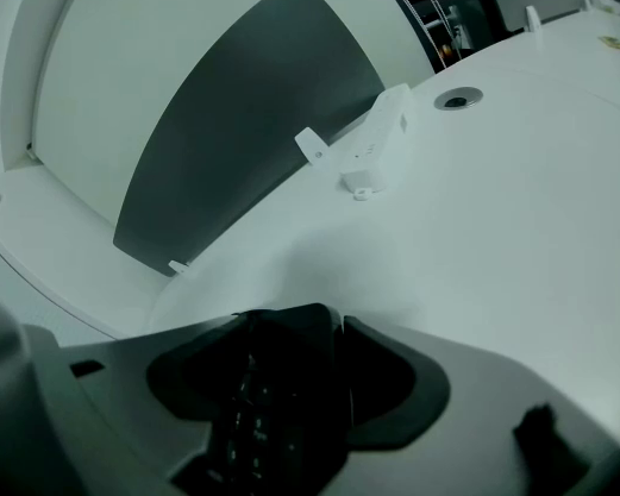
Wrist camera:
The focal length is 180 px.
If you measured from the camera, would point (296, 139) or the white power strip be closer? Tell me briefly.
Looks like the white power strip.
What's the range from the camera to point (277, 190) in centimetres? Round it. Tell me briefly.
It's 32 centimetres away.
